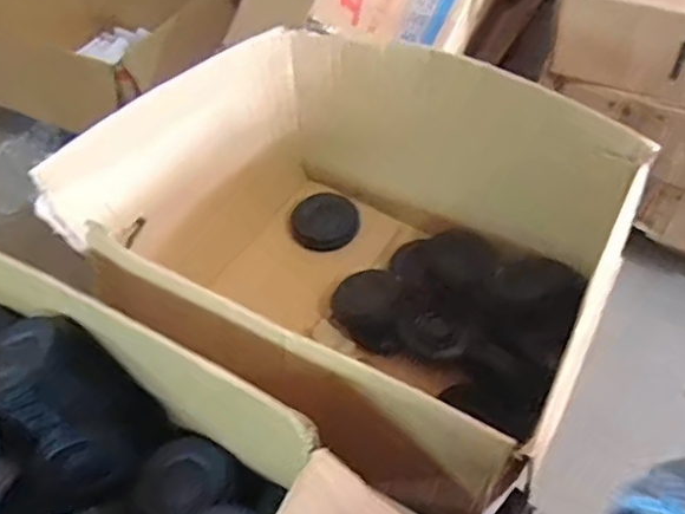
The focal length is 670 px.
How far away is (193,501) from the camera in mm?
788

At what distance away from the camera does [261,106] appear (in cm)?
110.9

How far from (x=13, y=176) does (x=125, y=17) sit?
2.381 ft

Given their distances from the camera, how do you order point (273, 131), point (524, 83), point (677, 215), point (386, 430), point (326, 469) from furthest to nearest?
point (677, 215) → point (273, 131) → point (524, 83) → point (386, 430) → point (326, 469)

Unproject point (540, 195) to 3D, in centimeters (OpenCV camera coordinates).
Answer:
(30.4, -9.4, 102.2)

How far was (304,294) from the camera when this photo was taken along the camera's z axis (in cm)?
115.6

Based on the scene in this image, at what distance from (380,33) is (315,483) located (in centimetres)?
81.7

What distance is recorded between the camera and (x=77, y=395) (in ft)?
2.66

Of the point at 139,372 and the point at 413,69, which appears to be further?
the point at 413,69

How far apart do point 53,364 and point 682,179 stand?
1.23 m

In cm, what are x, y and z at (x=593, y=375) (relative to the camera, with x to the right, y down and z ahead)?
(53.8, 25.3, 140.8)

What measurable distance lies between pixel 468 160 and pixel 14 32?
5.802 ft

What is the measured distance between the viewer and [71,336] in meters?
0.81

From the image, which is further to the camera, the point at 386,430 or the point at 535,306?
the point at 535,306

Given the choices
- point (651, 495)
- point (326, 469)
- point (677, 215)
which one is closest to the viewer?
point (651, 495)

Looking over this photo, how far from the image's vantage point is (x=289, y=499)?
58.4 cm

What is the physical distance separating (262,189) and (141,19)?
1.34 m

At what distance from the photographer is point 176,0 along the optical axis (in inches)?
86.28

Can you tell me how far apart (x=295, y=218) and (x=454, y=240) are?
27.7 cm

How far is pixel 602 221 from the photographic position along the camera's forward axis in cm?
97.1

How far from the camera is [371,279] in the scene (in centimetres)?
111.8

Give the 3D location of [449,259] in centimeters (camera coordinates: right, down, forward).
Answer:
(18.0, 0.4, 112.0)
